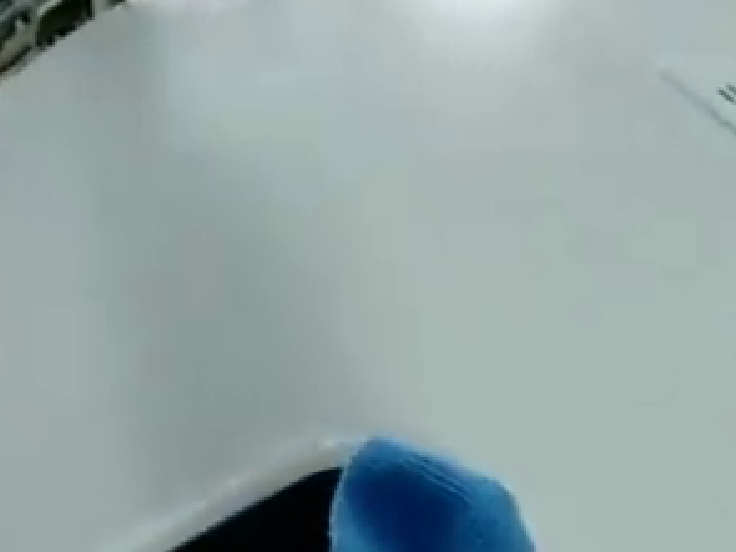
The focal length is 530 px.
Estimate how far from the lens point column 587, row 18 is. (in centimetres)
28.9 centimetres
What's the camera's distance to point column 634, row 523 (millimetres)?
122 millimetres
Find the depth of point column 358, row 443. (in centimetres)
15.2 centimetres
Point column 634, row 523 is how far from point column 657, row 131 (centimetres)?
18.0 centimetres
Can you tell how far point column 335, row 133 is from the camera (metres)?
0.243 metres
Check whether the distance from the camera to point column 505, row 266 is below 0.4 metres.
yes
